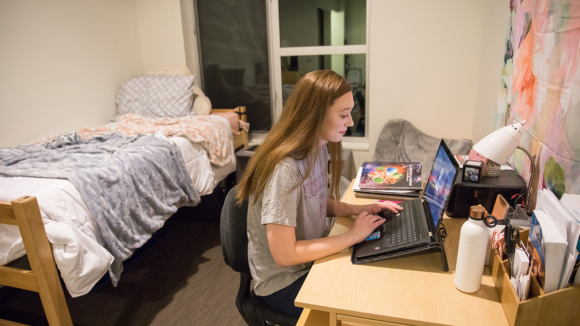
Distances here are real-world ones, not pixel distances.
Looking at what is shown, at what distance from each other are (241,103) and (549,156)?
2.87m

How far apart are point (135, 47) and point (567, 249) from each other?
11.9ft

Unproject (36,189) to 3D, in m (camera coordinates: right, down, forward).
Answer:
(-1.11, 0.12, 1.58)

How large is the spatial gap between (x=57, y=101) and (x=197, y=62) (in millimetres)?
1292

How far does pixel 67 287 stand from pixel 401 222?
4.50ft

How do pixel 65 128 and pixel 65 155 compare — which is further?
pixel 65 128

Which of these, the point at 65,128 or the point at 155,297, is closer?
the point at 155,297

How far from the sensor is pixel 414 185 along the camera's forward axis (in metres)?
1.43

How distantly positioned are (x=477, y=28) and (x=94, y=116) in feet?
10.0

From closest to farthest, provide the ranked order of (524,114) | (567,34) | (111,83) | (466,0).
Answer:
(567,34), (524,114), (466,0), (111,83)

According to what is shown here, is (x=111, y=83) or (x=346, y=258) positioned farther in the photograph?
(x=111, y=83)

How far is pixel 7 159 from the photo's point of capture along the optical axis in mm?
1946

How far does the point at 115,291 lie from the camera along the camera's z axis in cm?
204

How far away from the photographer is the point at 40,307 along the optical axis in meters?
1.91

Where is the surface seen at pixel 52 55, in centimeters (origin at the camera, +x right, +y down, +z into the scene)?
(-174, -79, 266)

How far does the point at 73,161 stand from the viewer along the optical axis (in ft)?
6.38

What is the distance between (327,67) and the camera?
320 centimetres

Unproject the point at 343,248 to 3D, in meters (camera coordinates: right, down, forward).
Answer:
(0.15, 0.24, 1.03)

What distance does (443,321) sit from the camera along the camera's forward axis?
2.47 feet

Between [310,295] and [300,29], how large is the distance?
2.78m

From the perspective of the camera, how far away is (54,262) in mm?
1463

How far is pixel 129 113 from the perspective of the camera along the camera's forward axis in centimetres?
314

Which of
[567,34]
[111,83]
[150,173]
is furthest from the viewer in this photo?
[111,83]
